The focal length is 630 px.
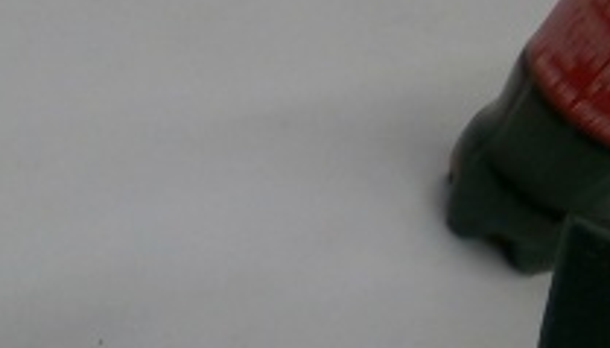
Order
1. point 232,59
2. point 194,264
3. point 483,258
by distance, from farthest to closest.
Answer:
point 232,59
point 483,258
point 194,264

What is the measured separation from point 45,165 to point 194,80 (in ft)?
0.267

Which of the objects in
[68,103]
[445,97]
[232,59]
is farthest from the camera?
[445,97]

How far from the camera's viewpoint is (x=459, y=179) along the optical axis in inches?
10.05

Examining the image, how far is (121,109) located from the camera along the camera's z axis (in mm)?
246

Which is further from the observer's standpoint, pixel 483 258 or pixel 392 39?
pixel 392 39

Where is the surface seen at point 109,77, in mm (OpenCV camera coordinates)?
(-81, -40, 256)

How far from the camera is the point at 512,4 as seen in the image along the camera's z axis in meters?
0.406

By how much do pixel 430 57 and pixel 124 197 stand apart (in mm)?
189

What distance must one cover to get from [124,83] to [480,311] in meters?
0.164

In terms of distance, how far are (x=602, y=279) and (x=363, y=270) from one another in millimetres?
148

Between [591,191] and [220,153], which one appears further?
[220,153]

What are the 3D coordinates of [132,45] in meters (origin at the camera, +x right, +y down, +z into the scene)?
(-0.076, -0.057, 0.274)

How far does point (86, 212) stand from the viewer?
208 millimetres

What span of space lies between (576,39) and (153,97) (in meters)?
0.149

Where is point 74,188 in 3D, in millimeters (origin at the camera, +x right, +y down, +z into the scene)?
(-81, 5, 213)

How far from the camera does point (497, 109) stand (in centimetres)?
24.4

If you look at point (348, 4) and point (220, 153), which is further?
point (348, 4)

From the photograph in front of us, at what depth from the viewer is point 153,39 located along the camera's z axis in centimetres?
28.2

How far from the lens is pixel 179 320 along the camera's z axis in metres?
0.195

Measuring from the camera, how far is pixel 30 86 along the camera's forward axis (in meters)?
0.238

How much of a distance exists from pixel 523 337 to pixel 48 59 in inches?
8.36

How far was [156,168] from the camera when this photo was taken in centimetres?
23.3
